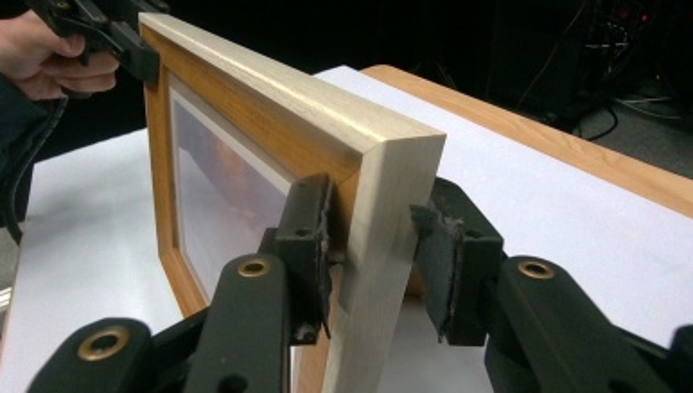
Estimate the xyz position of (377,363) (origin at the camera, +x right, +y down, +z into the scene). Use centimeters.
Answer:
(0.9, 4.7, 11.2)

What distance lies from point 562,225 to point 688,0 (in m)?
1.806

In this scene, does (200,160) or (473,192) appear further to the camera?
(473,192)

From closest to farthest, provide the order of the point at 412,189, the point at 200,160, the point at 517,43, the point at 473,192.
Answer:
the point at 412,189
the point at 200,160
the point at 473,192
the point at 517,43

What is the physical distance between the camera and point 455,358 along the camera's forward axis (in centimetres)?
24.6

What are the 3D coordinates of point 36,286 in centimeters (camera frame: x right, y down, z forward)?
(-27.4, 7.9, 33.4)

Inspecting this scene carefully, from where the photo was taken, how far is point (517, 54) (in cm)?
149.1

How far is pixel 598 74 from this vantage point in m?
1.602

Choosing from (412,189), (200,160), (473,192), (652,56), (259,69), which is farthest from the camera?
(652,56)

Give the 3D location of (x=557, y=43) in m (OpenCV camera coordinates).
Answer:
(0.744, -0.540, 1.385)

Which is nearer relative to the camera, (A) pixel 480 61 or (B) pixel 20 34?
(B) pixel 20 34

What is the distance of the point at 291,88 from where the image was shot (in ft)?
0.361

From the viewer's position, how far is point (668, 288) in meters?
0.268

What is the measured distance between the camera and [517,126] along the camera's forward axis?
497 mm

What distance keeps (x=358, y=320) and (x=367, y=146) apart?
0.044 metres

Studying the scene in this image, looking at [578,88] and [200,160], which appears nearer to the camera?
[200,160]

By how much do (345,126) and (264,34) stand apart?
1.161 m

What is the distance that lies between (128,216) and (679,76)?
1890 mm

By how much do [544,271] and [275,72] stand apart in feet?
0.348

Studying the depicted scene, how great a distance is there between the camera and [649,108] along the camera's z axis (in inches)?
64.09

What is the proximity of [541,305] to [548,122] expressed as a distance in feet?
5.674

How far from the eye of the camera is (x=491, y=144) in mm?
436

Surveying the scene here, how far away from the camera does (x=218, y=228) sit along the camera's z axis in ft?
0.702
